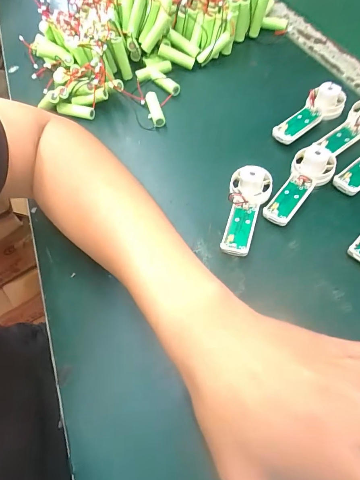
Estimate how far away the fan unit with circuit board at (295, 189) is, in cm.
30.3
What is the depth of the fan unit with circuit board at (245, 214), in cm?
29.3
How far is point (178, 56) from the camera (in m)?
0.42
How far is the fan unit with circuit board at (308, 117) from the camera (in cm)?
34.9
